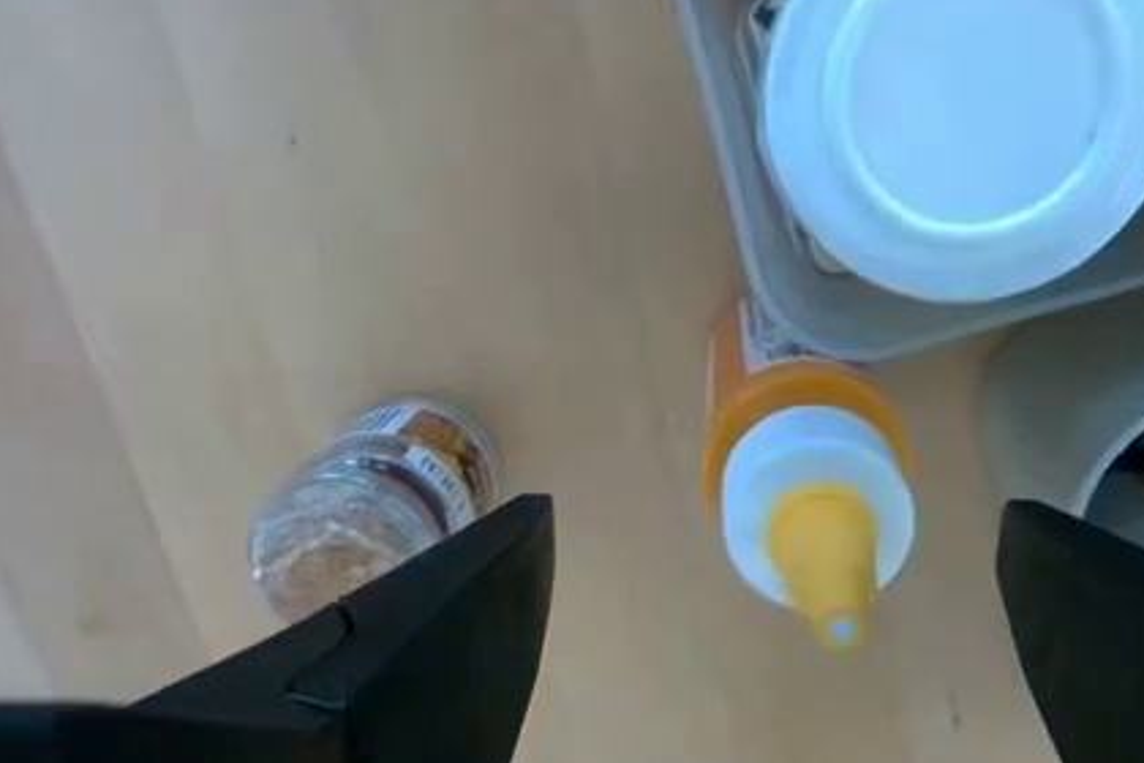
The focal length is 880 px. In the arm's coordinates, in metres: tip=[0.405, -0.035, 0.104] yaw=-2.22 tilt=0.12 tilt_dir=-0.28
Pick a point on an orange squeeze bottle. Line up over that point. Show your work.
Orange squeeze bottle: pixel (807, 472)
Going straight down, the gripper lands at: (769, 501)
Offset right in the picture ≈ 0.005 m
Offset up in the picture ≈ 0.004 m
Picture right, in the arm's axes = (cos(yaw), sin(yaw)) = (cos(-2.22), sin(-2.22)) = (-0.605, -0.797)
Picture up, in the arm's axes = (-sin(yaw), cos(yaw)) = (0.797, -0.605)
Move = offset right · picture right + offset up · picture up = 0.005 · (-0.605, -0.797) + 0.004 · (0.797, -0.605) = (0.000, -0.006) m
New position = tip + move = (0.405, -0.035) + (0.000, -0.006) = (0.405, -0.041) m
Length of the move = √(0.000² + (-0.006)²) = 0.006 m
Lined up already (within 0.02 m)? 0.006 < 0.02, so yes
